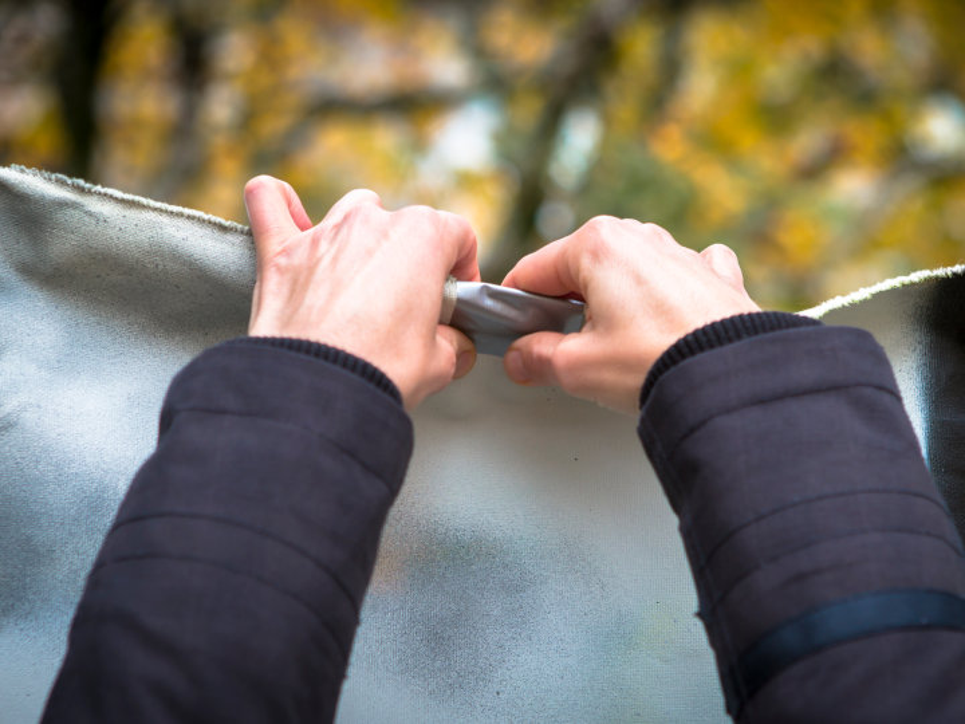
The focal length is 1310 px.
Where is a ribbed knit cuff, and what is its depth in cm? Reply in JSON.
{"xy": [720, 339], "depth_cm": 60.2}
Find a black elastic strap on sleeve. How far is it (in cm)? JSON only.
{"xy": [851, 629], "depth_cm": 52.3}
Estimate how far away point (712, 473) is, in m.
0.57
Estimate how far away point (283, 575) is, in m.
0.53
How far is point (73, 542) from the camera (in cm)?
69.2
